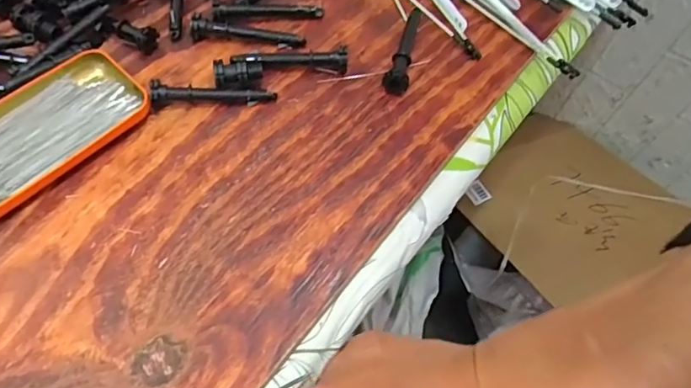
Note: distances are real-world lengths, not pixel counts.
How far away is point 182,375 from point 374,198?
0.572 ft

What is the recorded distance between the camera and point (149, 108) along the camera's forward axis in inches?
15.60

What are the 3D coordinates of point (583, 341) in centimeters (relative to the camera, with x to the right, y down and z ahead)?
(8.0, 5.0, 18.2)

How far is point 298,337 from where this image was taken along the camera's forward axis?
1.095ft

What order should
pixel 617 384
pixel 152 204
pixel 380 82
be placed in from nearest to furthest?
pixel 617 384, pixel 152 204, pixel 380 82

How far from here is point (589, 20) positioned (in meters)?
0.54

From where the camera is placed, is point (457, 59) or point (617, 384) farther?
point (457, 59)

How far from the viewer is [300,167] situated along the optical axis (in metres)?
0.39

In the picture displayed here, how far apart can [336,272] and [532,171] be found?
67.6 centimetres

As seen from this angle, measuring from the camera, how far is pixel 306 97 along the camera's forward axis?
1.392ft

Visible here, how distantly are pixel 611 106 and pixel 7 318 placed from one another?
101.8 cm

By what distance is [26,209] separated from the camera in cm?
35.9

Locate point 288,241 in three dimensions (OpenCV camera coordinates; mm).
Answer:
(-40, 33, 362)

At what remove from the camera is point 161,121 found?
40.4cm

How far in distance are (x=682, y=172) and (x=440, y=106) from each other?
2.703 ft

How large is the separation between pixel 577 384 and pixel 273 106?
0.31 metres

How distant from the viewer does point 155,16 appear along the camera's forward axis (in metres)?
0.46

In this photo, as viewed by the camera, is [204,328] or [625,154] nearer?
[204,328]

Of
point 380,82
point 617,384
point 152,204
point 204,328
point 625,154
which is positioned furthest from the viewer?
point 625,154

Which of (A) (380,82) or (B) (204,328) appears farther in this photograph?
(A) (380,82)

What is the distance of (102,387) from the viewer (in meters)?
0.31

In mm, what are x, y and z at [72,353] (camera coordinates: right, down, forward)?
(-166, 97, 316)

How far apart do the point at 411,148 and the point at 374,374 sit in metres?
0.24
